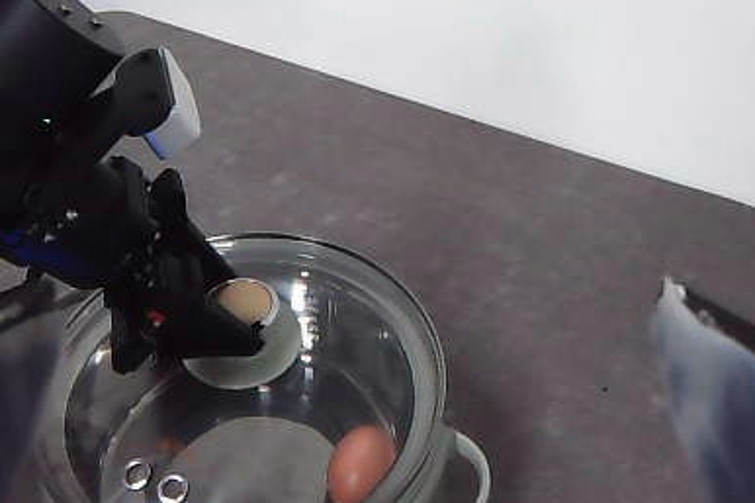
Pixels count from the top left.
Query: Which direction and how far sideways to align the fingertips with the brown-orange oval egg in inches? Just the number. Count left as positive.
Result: -0.1
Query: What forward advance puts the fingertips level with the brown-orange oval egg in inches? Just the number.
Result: 12.0
